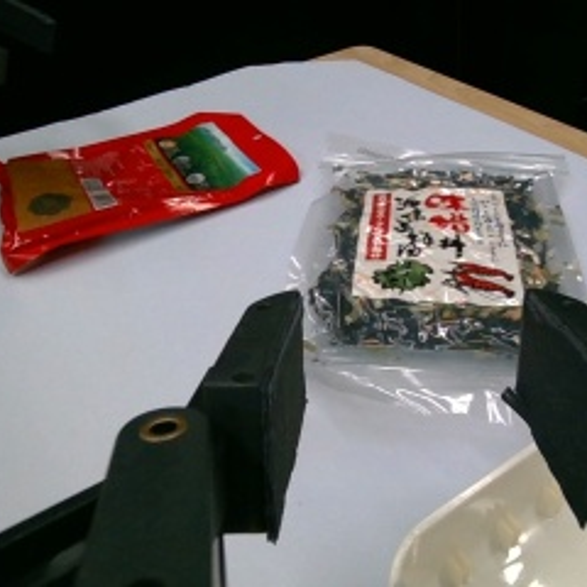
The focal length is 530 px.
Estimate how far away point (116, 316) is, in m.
0.324
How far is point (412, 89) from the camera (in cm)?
55.5
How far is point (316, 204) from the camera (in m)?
0.378
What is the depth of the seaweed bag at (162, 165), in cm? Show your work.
Real size ≈ 21.3 cm
Opposite edges: (0, 217), (263, 134)
Size in the image = √((263 - 0)² + (217 - 134)²) = 276 px
Distance from the camera = focal length · real size / size in the image = 530 · 21.3 / 276 = 40.9 cm
